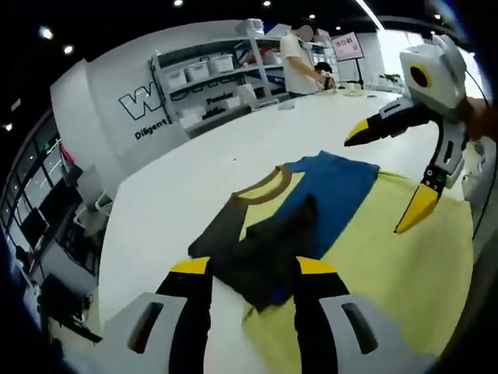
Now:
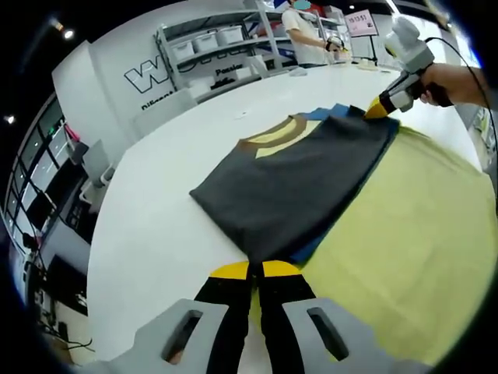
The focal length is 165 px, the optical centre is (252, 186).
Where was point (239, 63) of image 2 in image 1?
[229, 91]
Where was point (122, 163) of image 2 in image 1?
[118, 198]
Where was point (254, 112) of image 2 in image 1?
[244, 158]
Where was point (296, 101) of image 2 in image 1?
[284, 145]
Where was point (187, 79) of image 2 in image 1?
[180, 107]
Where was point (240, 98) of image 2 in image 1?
[231, 137]
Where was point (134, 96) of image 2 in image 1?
[127, 122]
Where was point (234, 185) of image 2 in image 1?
[229, 244]
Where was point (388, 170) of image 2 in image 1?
[364, 223]
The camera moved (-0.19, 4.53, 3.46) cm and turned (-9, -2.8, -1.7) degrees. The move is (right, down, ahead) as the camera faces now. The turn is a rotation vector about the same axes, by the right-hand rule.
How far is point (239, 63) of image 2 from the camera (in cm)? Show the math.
In image 1: (229, 91)
Lens distortion: too large to triangulate
Depth ~ 228.5 cm
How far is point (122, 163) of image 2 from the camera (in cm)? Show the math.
In image 1: (118, 198)
Lens distortion: too large to triangulate
Depth ~ 55.1 cm
